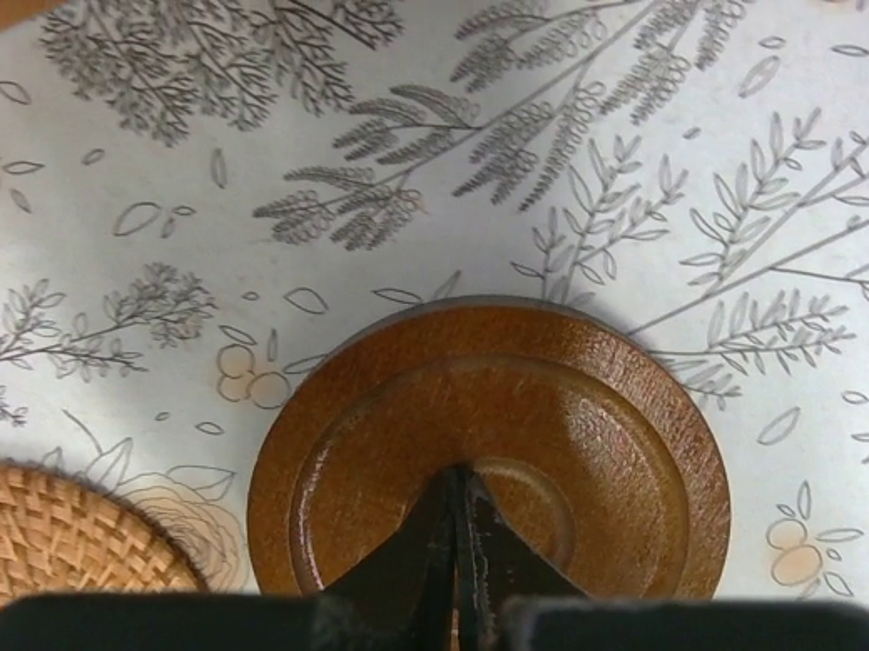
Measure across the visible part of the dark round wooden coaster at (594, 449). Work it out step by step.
Real size ≈ 10.0 cm
Edge pixels: (265, 445), (716, 449)
Size in pixels = √((716 − 265)² + (449 − 445)²) = 451 px
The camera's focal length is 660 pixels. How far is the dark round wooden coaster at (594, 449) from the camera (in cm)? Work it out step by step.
Depth = focal length × real size ÷ size in pixels = 660 × 10.0 ÷ 451 = 14.6 cm
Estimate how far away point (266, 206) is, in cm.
13.6
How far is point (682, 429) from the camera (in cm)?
14.0
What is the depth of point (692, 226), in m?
0.138
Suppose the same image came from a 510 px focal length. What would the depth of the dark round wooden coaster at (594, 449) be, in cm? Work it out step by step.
Depth = focal length × real size ÷ size in pixels = 510 × 10.0 ÷ 451 = 11.3 cm
